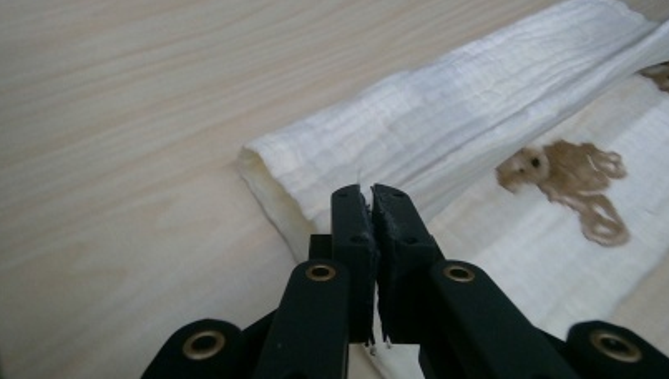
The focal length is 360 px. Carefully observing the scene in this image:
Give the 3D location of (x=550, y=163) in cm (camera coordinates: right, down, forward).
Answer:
(11.8, -1.4, 19.6)

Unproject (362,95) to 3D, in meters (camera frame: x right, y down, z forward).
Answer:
(0.017, -0.055, 0.210)

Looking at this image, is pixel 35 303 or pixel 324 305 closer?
pixel 324 305

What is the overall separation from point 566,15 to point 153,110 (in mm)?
300

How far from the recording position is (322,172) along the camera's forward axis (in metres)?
0.178

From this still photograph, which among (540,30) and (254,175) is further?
(540,30)

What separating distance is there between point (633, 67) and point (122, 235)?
323mm

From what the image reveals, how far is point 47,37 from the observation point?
0.220 meters

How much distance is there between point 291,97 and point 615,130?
0.194 m

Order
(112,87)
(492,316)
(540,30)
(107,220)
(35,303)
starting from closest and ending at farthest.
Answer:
(492,316) < (35,303) < (107,220) < (112,87) < (540,30)

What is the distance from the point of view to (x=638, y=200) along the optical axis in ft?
0.616

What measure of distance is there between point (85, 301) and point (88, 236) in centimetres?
2.9

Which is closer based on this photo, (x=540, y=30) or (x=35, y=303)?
(x=35, y=303)

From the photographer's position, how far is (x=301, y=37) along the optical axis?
0.787ft

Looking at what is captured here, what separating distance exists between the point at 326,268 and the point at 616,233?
17.4 cm

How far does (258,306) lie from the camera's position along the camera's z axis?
0.144 metres

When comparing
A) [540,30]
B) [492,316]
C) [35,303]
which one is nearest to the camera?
[492,316]

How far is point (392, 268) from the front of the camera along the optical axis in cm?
7.9

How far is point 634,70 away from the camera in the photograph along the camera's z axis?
0.799ft

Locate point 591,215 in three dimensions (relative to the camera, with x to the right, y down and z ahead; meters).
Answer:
(0.130, 0.013, 0.180)

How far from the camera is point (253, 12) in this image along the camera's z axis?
0.824 feet

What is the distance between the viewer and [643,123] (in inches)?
8.67

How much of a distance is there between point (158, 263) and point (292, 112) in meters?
0.104
